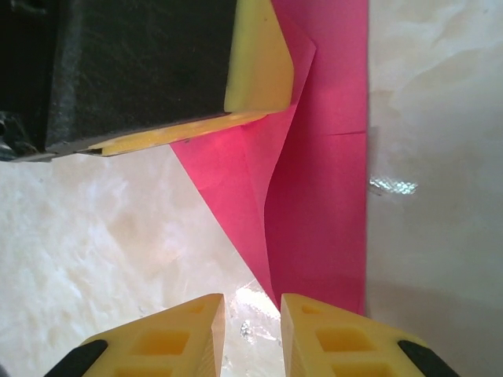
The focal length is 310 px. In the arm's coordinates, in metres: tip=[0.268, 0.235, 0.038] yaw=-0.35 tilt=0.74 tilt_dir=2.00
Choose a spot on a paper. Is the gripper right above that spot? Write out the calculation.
Paper: pixel (285, 195)
Spot straight below the gripper: (294, 287)
Error right in the image ≈ -0.003 m
Error up in the image ≈ 0.035 m
Image right, in the arm's axes = (cos(yaw), sin(yaw)) = (cos(-0.35), sin(-0.35)) = (0.939, -0.343)
Image up, in the arm's axes = (-sin(yaw), cos(yaw)) = (0.343, 0.939)
Move = error right · image right + error up · image up = -0.003 · (0.939, -0.343) + 0.035 · (0.343, 0.939) = (0.009, 0.034) m
Target = tip + move = (0.268, 0.235) + (0.009, 0.034) = (0.277, 0.269) m
Length of the move = √(0.009² + 0.034²) = 0.035 m
Lined up (within 0.02 m)? 0.035 ≥ 0.02, so no
